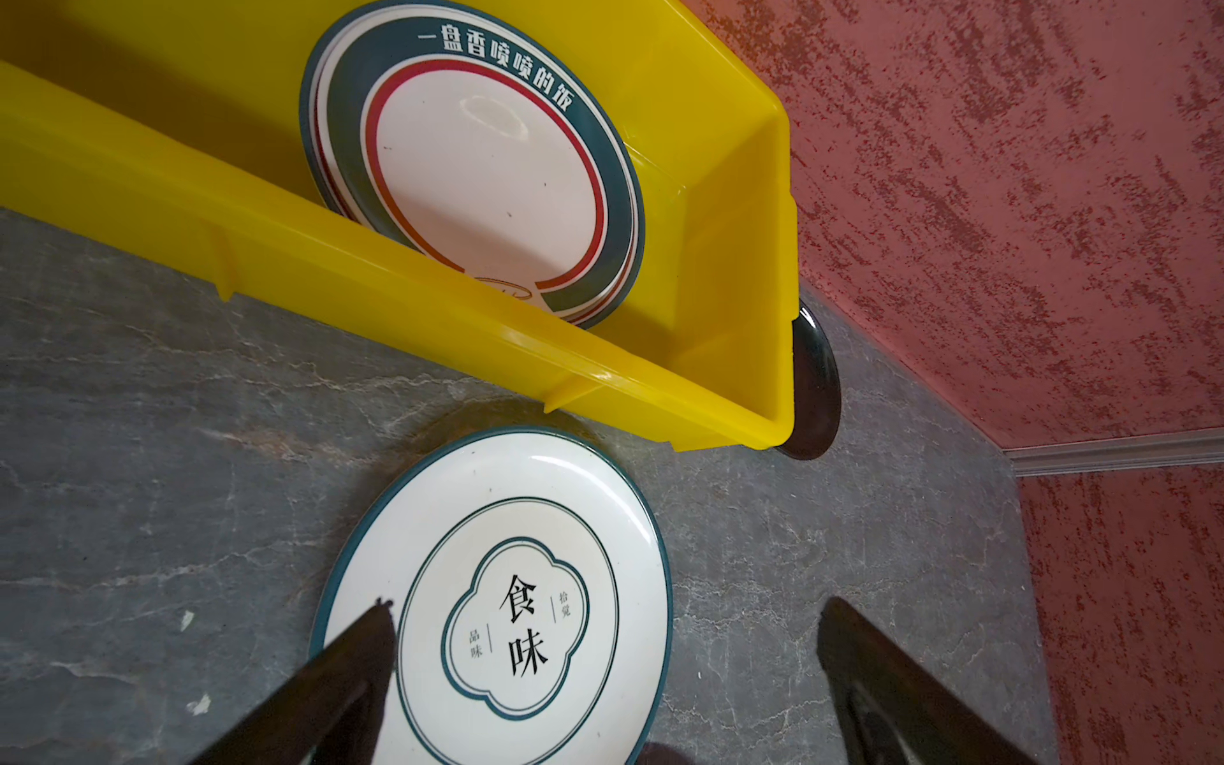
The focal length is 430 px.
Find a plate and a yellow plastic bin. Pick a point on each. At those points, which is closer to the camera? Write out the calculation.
Plate: at (512, 551), depth ≈ 22.7 cm
Yellow plastic bin: at (150, 145), depth ≈ 11.1 cm
Depths: 11.1 < 22.7
Closer to the camera: yellow plastic bin
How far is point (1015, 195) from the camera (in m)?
0.359
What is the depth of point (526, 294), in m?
0.246
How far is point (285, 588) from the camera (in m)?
0.180
